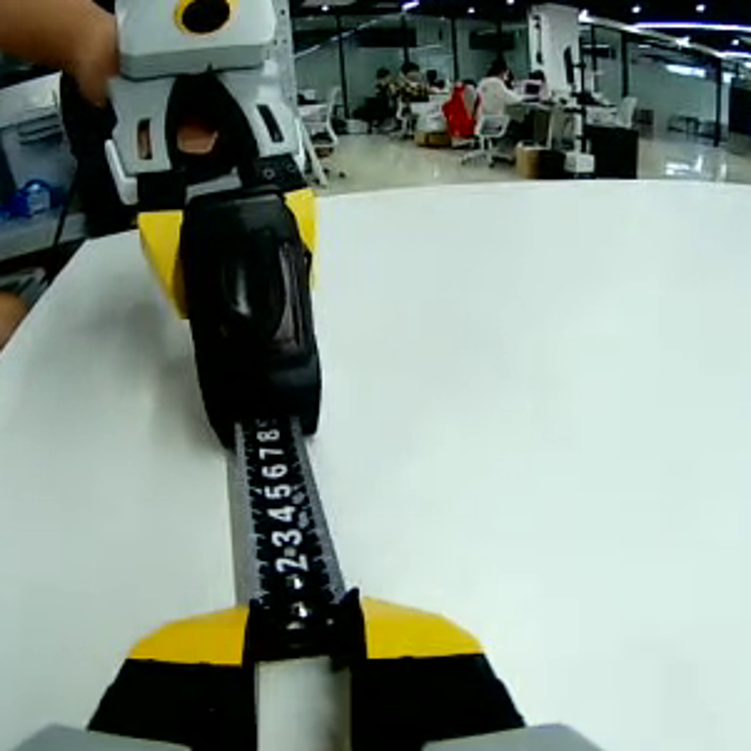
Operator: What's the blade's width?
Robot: 2.3 centimeters
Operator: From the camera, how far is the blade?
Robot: 12.6 centimeters
